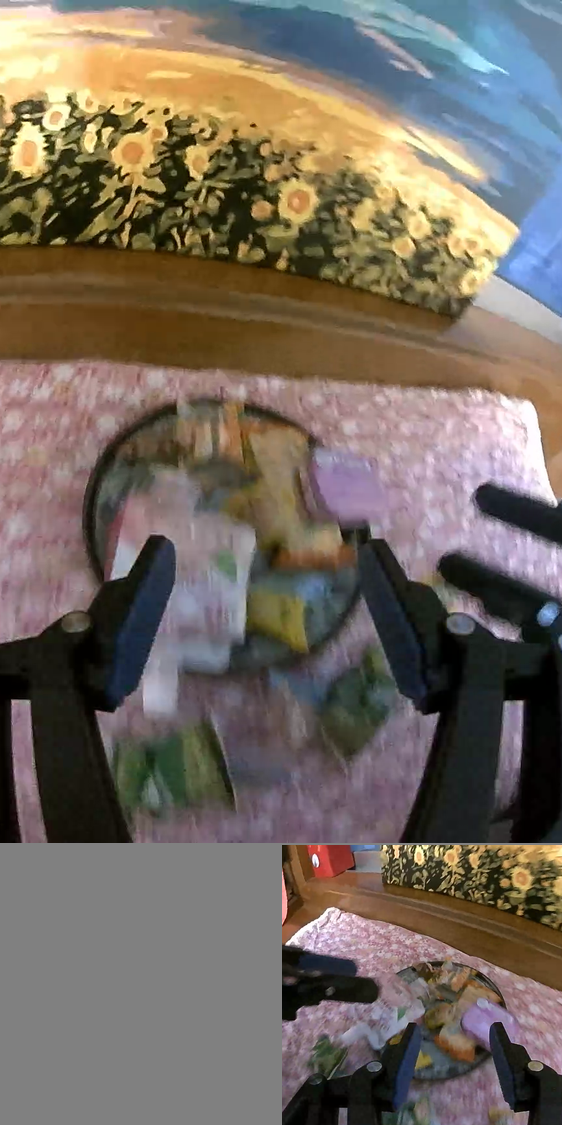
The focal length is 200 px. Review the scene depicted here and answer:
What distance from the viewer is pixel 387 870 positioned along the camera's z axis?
34.9cm

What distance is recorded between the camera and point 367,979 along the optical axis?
0.134 metres

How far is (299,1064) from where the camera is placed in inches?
8.85

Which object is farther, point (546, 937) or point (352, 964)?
point (546, 937)

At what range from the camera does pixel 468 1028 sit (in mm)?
197

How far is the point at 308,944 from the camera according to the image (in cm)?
39.3

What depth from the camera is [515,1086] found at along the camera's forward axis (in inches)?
2.64

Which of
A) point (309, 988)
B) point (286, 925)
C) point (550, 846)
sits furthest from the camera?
point (286, 925)

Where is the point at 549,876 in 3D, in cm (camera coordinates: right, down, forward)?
(15.1, -13.4, 18.7)

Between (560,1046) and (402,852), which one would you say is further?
(402,852)

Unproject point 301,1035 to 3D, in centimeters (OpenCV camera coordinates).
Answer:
(-17.9, 7.4, 25.3)

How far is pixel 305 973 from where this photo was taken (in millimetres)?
107

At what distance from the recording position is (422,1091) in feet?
0.639

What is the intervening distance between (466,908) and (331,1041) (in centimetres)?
25.6

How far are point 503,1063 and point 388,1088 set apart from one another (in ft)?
0.173

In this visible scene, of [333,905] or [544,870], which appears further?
[333,905]

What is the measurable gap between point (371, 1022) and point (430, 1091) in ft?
0.323

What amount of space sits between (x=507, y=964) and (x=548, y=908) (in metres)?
0.097

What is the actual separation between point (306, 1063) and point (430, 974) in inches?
8.34

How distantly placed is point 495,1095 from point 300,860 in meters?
0.764

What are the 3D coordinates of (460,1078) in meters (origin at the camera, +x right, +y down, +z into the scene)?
(0.038, 0.101, 0.200)

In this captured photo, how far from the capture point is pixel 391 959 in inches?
12.81

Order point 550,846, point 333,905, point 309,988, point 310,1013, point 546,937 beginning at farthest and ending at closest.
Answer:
point 333,905 > point 310,1013 > point 546,937 > point 550,846 > point 309,988
